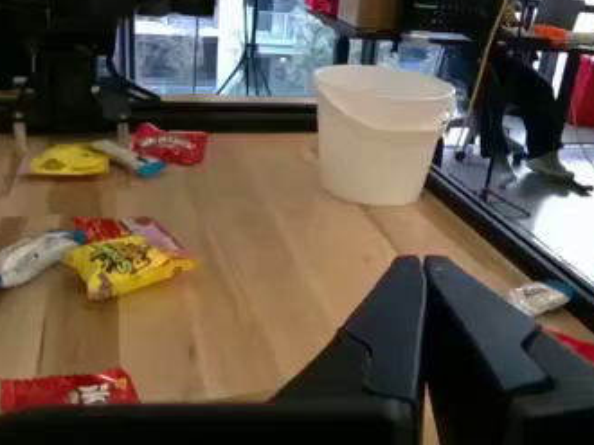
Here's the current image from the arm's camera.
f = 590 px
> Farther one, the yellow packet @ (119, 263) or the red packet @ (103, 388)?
The yellow packet
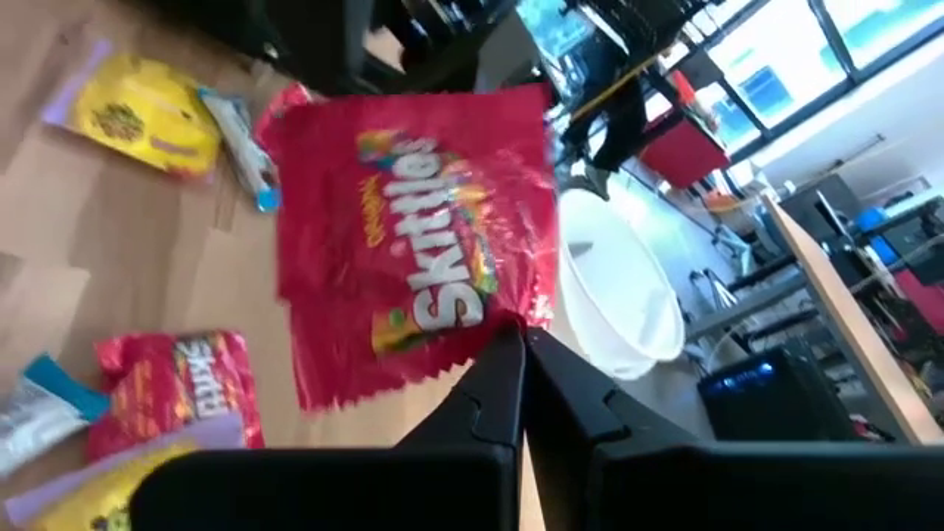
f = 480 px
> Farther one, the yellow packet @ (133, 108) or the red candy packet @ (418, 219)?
The yellow packet
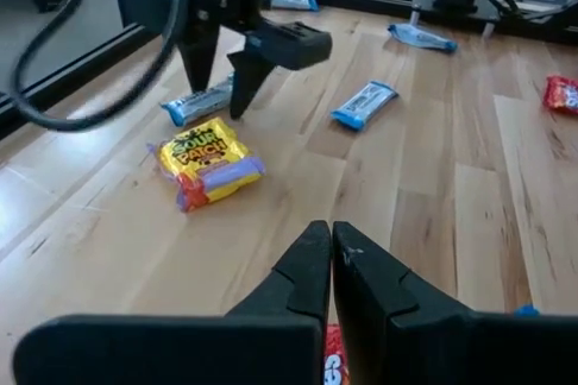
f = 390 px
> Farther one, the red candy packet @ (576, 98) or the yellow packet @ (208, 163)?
The red candy packet
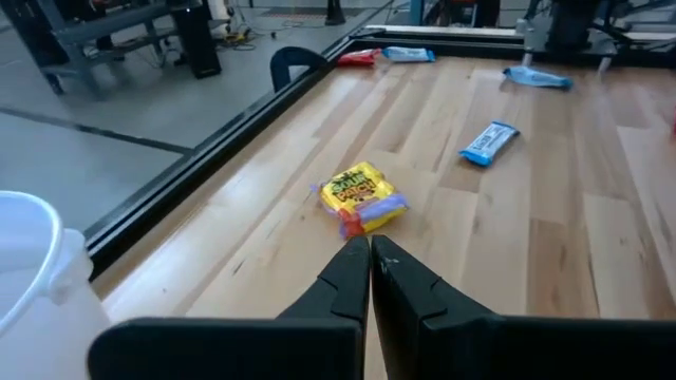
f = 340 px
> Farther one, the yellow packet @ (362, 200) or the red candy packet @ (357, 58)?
The red candy packet
